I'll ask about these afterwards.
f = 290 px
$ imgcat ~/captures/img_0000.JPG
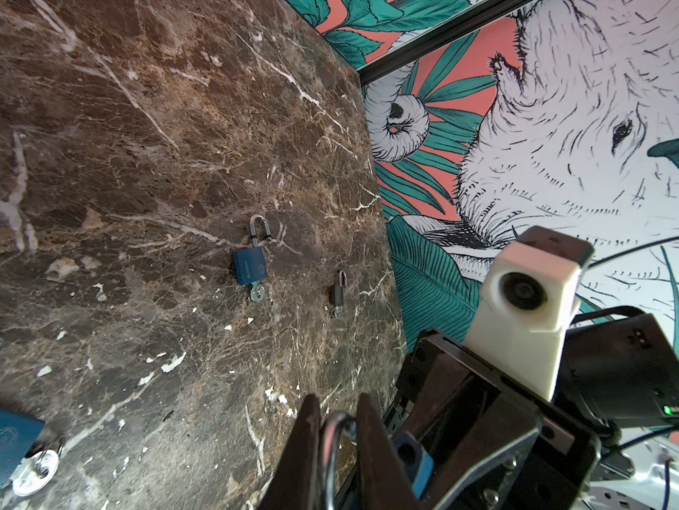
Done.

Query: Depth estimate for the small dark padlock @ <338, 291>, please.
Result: 46.4 cm
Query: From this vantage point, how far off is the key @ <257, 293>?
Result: 32.0 cm
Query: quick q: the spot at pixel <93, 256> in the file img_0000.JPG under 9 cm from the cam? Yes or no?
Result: no
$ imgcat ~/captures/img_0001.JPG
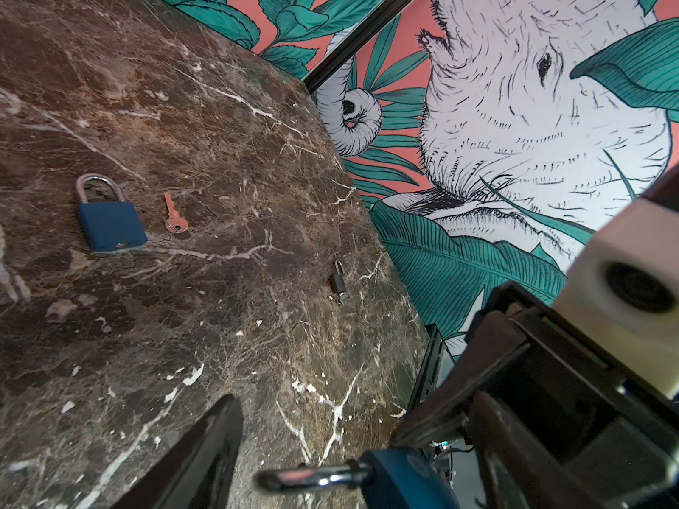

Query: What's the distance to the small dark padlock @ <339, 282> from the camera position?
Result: 47.6 cm
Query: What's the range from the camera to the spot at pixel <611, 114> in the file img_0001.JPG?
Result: 53.9 cm
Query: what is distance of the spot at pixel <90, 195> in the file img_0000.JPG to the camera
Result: 20.7 cm
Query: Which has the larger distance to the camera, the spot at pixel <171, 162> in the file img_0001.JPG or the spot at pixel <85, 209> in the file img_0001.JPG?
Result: the spot at pixel <171, 162> in the file img_0001.JPG
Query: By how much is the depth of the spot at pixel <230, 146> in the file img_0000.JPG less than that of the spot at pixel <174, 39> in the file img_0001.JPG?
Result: 8.4 cm
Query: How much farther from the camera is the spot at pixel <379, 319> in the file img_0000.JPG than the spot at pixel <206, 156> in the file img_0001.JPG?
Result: 23.8 cm
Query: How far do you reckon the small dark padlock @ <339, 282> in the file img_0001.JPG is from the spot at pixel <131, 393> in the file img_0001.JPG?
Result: 30.2 cm
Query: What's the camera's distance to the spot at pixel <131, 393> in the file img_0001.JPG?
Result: 21.9 cm
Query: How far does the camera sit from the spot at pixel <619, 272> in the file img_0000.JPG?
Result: 56.3 cm
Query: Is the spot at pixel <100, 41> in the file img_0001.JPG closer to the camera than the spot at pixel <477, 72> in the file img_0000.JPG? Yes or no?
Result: yes
